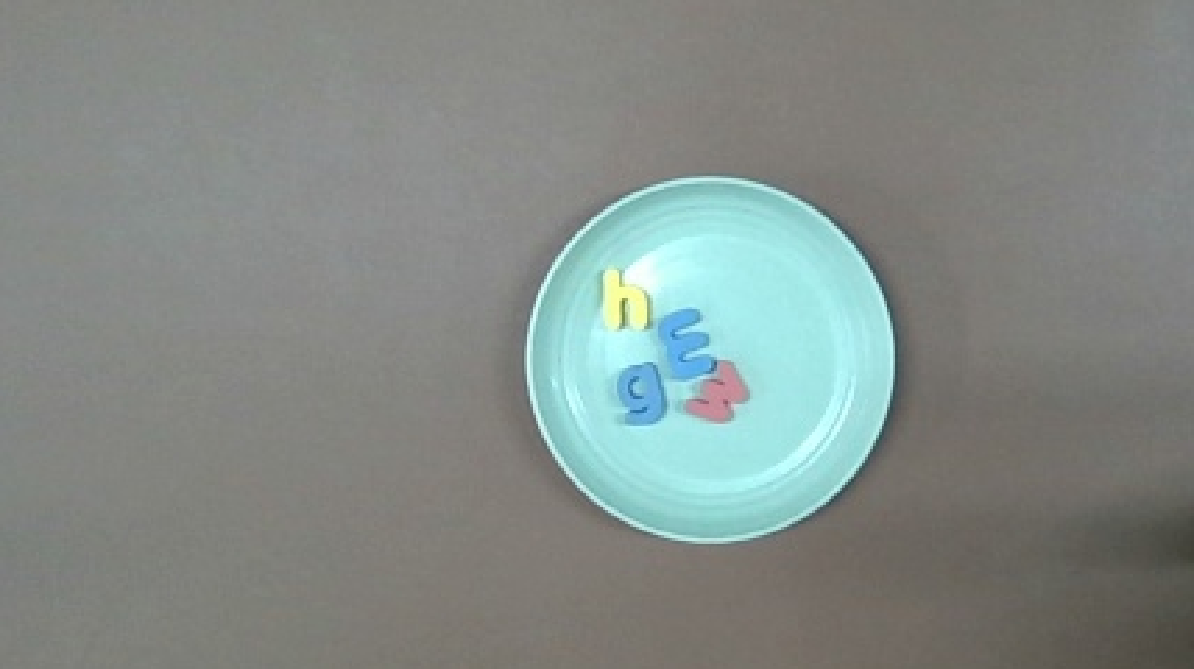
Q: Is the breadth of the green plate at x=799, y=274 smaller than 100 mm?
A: No
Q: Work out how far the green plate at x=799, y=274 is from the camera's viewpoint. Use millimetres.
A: 600
